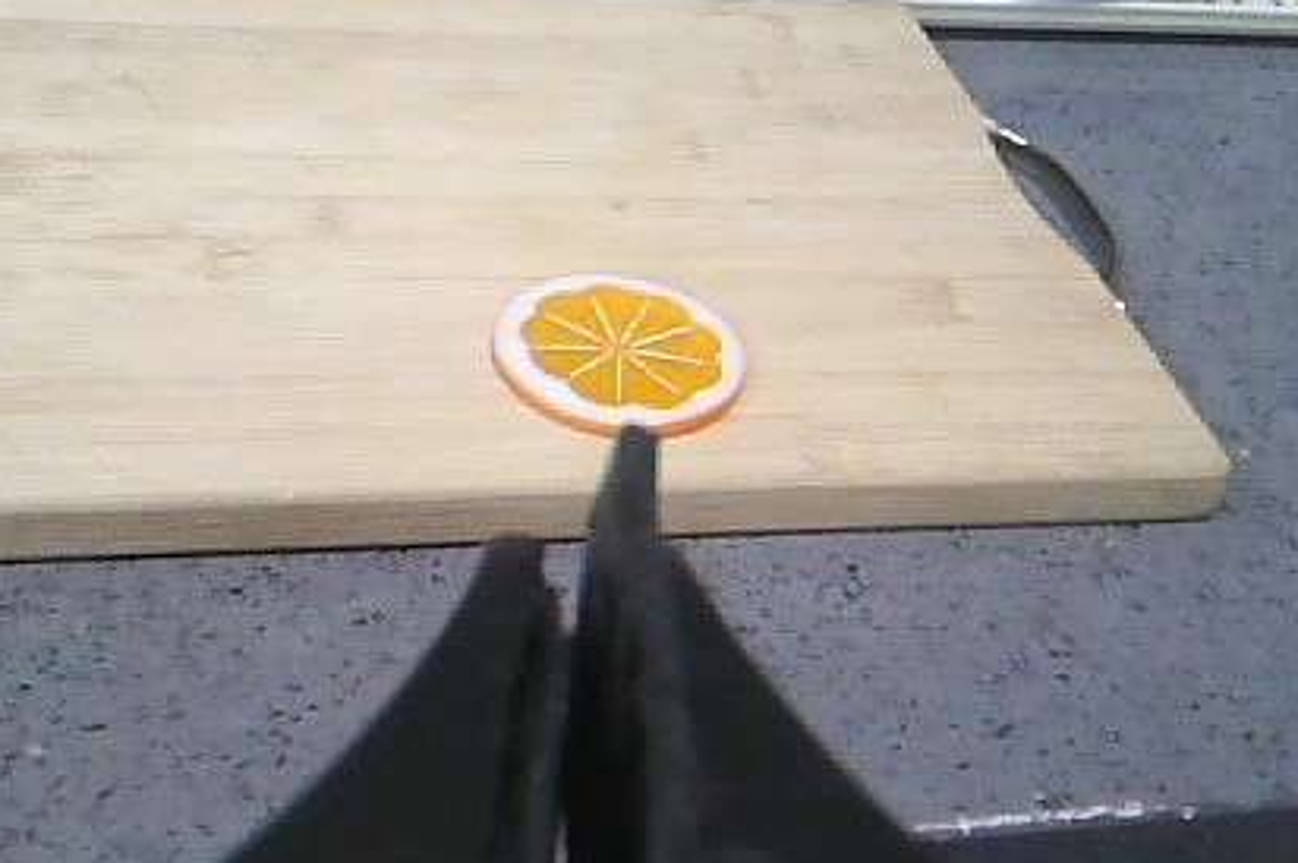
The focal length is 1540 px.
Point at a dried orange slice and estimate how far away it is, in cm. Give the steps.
Location: (606, 354)
Edge pixels: (493, 354), (741, 354)
Apparent size = 741 − 493 = 248 px
Actual size ≈ 5.7 cm
Distance = focal length × actual size ÷ apparent size = 1540 × 5.7 ÷ 248 = 35.4 cm
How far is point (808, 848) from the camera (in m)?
0.077
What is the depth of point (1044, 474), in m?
0.341
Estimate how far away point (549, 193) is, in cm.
41.0
